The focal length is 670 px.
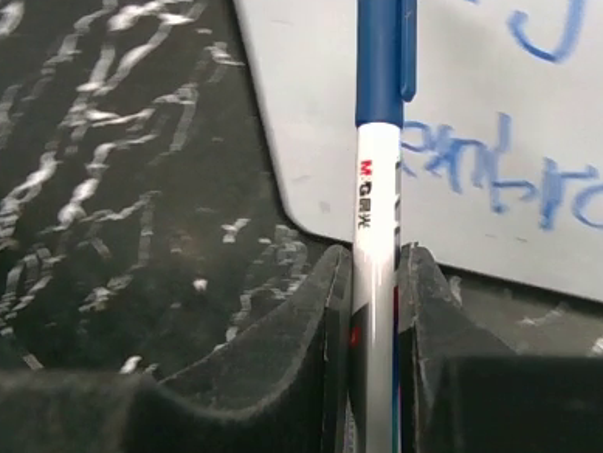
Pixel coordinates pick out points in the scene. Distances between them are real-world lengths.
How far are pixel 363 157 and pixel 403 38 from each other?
3.0cm

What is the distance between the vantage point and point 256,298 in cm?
36.8

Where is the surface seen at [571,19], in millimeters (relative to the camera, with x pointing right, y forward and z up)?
(84, 197, 65)

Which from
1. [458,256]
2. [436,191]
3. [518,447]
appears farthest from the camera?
[458,256]

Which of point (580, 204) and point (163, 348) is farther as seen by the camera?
point (163, 348)

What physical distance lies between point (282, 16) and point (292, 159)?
0.072 meters

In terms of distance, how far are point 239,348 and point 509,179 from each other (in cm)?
18.8

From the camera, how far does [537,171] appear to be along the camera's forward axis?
9.66 inches

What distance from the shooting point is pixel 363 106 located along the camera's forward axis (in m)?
0.146

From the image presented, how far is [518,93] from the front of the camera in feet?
0.739

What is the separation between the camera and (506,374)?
0.108 ft

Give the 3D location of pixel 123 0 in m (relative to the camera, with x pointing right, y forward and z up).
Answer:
(-0.110, 0.437, 0.142)

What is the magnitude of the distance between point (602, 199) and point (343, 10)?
11.9 centimetres

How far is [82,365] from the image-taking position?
398 mm

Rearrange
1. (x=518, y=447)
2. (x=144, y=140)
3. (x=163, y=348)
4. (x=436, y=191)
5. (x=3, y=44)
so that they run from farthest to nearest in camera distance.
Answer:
(x=3, y=44) → (x=144, y=140) → (x=163, y=348) → (x=436, y=191) → (x=518, y=447)

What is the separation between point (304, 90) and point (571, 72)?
0.107 metres

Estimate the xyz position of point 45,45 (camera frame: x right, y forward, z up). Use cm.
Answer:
(-16.0, 45.1, 11.6)

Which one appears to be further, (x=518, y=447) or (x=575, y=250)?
(x=575, y=250)

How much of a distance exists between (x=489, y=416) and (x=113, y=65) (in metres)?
0.429

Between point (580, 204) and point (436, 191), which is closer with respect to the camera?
point (580, 204)

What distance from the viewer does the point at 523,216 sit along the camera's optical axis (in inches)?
10.43

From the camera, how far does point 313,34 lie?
250 mm

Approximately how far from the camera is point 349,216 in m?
0.314
